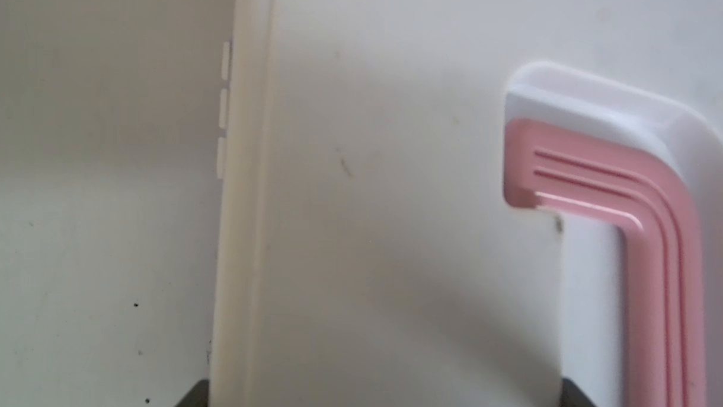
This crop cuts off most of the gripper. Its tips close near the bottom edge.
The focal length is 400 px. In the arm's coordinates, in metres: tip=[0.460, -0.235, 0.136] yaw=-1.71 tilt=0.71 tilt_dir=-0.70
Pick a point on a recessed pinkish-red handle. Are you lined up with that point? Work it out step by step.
Recessed pinkish-red handle: at (576, 173)
Spot straight below the gripper: (280, 312)
Offset right in the picture ≈ 0.040 m
Offset up in the picture ≈ 0.051 m
Picture right, in the arm's axes = (cos(yaw), sin(yaw)) = (cos(-1.71), sin(-1.71)) = (-0.139, -0.990)
Picture up, in the arm's axes = (-sin(yaw), cos(yaw)) = (0.990, -0.139)
Move = offset right × picture right + offset up × picture up = 0.040 × (-0.139, -0.990) + 0.051 × (0.990, -0.139) = (0.045, -0.047) m
New position = tip + move = (0.460, -0.235) + (0.045, -0.047) = (0.505, -0.282) m
Distance to move = √(0.045² + (-0.047)²) = 0.065 m
Lined up (within 0.02 m)? 0.065 ≥ 0.02, so no
